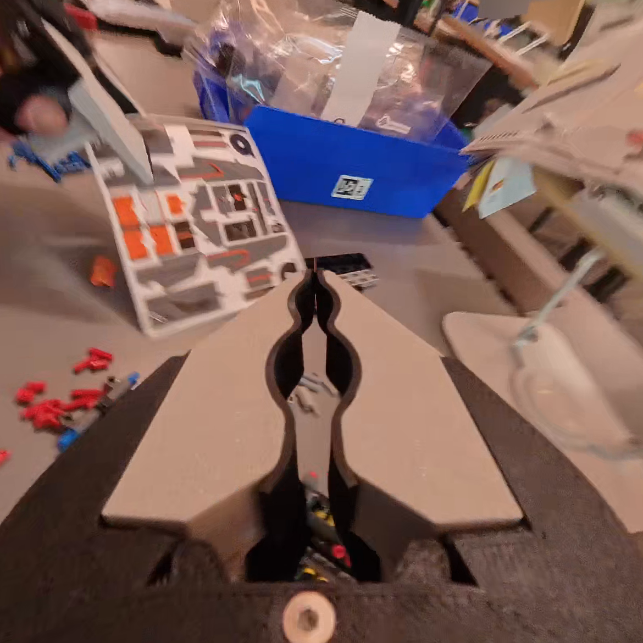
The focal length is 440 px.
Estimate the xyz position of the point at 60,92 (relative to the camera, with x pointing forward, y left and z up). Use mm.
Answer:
(260, 157, 138)

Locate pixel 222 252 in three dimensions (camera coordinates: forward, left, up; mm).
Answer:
(348, 79, 55)

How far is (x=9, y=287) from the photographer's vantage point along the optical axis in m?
0.295

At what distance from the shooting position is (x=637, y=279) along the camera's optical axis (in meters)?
0.312

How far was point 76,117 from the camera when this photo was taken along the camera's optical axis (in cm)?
26.8

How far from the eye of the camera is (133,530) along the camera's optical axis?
0.205ft

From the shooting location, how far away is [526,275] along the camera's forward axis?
1.945 ft

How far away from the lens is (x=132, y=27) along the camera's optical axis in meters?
0.654

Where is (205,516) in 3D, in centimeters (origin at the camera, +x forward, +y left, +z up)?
(6.4, 1.7, -2.8)

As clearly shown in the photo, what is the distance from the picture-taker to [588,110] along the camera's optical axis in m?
0.348

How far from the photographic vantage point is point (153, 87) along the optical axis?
0.552 metres

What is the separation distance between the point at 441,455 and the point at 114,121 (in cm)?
28.1

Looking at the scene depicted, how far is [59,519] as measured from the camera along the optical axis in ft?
0.207
